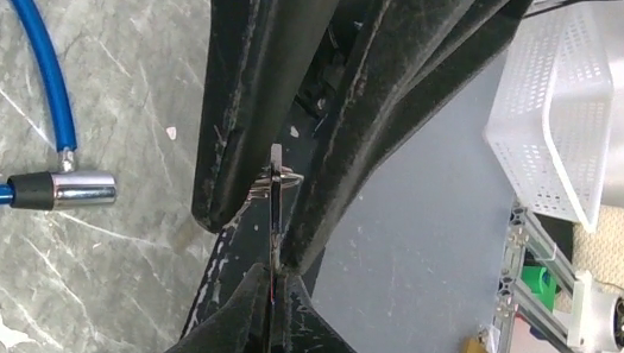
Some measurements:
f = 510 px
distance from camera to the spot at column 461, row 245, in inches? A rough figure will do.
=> 28 in
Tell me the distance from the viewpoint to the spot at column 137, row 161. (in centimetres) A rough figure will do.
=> 37 cm
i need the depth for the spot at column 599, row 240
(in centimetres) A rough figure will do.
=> 155 cm
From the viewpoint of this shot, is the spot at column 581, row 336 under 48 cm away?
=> no
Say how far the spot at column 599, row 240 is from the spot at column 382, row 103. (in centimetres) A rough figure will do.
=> 171 cm
